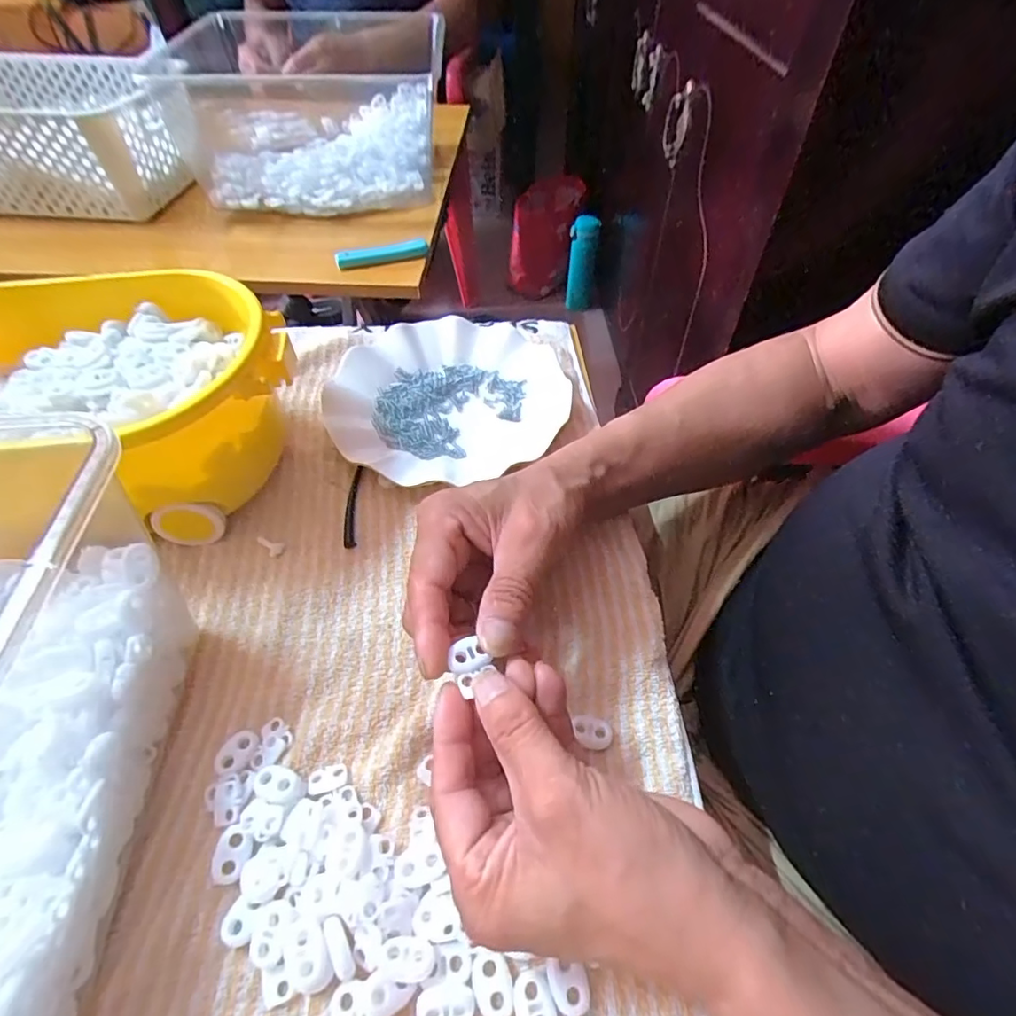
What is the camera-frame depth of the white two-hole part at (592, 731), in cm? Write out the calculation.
Edge pixels: (573, 733), (613, 733)
Physical size across the view ≈ 2.0 cm
Apparent size = 613 − 573 = 40 px
Focal length ≈ 540 px
Distance from the camera = focal length × physical size ÷ apparent size = 540 × 2.0 ÷ 40 = 27.0 cm
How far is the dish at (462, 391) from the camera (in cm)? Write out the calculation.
Edge pixels: (320, 402), (573, 402)
Physical size across the view ≈ 19.9 cm
Apparent size = 573 − 320 = 253 px
Distance from the camera = focal length × physical size ÷ apparent size = 540 × 19.9 ÷ 253 = 42.5 cm
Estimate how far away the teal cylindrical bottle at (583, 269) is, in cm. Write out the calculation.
Edge pixels: (587, 214), (576, 311)
Physical size across the view ≈ 24.9 cm
Apparent size = √((587 − 576)² + (311 − 214)²) = 98 px
Distance from the camera = focal length × physical size ÷ apparent size = 540 × 24.9 ÷ 98 = 137.2 cm
